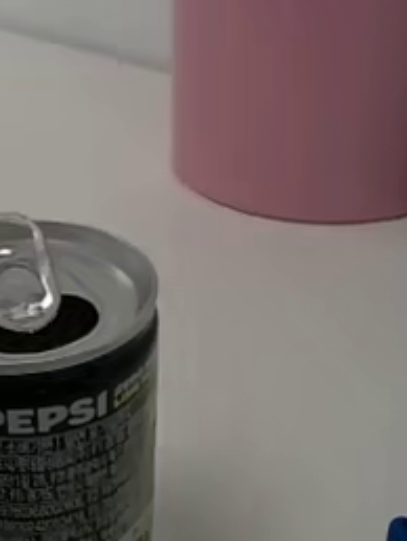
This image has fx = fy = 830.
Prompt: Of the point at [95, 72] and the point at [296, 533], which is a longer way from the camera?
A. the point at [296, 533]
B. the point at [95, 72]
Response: B

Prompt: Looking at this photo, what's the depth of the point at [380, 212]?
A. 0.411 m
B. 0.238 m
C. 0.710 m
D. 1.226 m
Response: A

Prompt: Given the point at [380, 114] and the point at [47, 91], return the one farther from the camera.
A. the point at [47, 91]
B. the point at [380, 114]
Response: A

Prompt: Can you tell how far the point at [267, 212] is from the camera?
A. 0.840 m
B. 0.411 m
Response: B

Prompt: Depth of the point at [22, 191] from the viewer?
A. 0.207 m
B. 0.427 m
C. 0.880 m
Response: B

